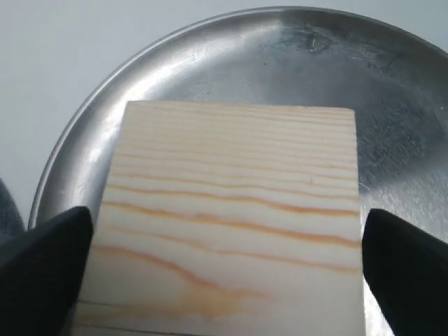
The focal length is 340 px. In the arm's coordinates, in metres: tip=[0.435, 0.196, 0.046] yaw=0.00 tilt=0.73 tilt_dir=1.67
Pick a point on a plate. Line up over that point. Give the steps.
Plate: pixel (392, 105)
Where the gripper would land: (227, 251)
Error right in the picture ≈ 0.095 m
Error up in the picture ≈ 0.092 m
Picture right, in the arm's axes = (cos(yaw), sin(yaw)) = (cos(0.00), sin(0.00)) = (1.000, 0.000)
Picture up, in the arm's axes = (-sin(yaw), cos(yaw)) = (0.000, 1.000)
Move = error right × picture right + error up × picture up = 0.095 × (1.000, 0.000) + 0.092 × (0.000, 1.000) = (0.095, 0.092) m
Target = tip + move = (0.435, 0.196) + (0.095, 0.092) = (0.530, 0.288) m
Length of the move = √(0.095² + 0.092²) = 0.132 m
Lined up before the move (within 0.02 m)? 0.132 ≥ 0.02, so no
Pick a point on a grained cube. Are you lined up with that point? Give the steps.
Grained cube: pixel (231, 175)
Where the gripper would land: (227, 251)
Error right in the picture ≈ 0.002 m
Error up in the picture ≈ 0.021 m
Picture right, in the arm's axes = (cos(yaw), sin(yaw)) = (cos(0.00), sin(0.00)) = (1.000, 0.000)
Picture up, in the arm's axes = (-sin(yaw), cos(yaw)) = (0.000, 1.000)
Move = error right × picture right + error up × picture up = 0.002 × (1.000, 0.000) + 0.021 × (0.000, 1.000) = (0.002, 0.021) m
Target = tip + move = (0.435, 0.196) + (0.002, 0.021) = (0.437, 0.217) m
Length of the move = √(0.002² + 0.021²) = 0.021 m
Lined up (within 0.02 m)? 0.021 ≥ 0.02, so no
